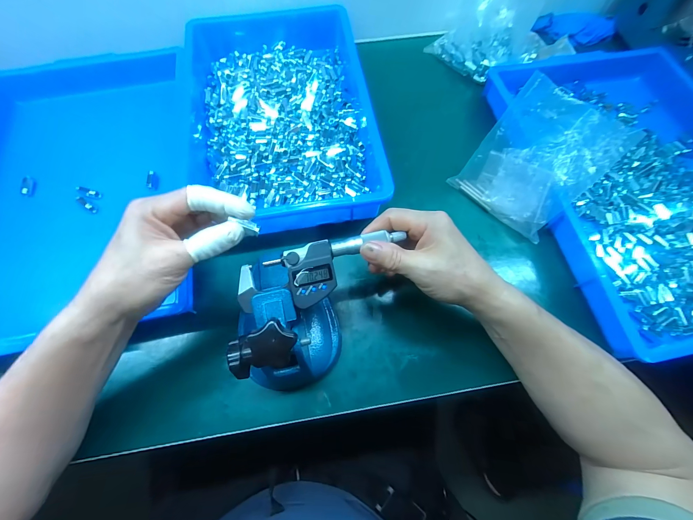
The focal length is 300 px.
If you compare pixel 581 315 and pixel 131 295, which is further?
pixel 581 315

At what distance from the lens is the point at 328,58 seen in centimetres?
48.7

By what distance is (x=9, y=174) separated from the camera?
42.7 cm

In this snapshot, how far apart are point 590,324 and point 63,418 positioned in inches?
20.71

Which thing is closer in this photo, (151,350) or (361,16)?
(151,350)

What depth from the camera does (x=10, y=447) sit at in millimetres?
220

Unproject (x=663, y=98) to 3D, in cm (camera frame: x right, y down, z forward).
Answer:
(47.6, -24.2, 44.8)

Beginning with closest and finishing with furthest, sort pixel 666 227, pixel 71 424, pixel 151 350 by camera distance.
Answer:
pixel 71 424 < pixel 151 350 < pixel 666 227

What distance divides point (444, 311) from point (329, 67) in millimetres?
404

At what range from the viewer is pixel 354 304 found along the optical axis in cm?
35.6

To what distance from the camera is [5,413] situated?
0.215 meters

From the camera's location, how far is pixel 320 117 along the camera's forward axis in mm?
419

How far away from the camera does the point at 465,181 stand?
16.12 inches

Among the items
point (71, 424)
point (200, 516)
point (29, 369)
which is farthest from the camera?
point (200, 516)

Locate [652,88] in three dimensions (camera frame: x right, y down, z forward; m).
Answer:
(0.470, -0.263, 0.458)

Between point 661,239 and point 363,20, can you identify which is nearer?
point 661,239

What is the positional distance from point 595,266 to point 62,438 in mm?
525

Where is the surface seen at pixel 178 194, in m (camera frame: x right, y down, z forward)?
(-0.133, -0.052, 0.237)

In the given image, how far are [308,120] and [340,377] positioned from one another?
0.337 meters

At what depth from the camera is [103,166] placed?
51.3cm

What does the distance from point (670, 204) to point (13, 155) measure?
905 millimetres

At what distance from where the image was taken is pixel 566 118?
330mm

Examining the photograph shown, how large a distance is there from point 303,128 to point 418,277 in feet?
0.897
